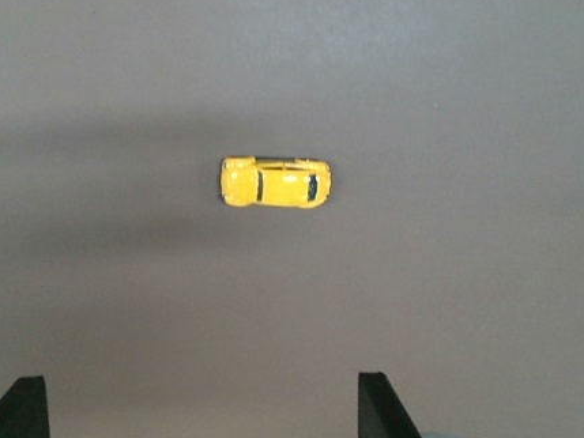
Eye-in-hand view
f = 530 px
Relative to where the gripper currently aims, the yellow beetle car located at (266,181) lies 39 mm right and 28 mm up.
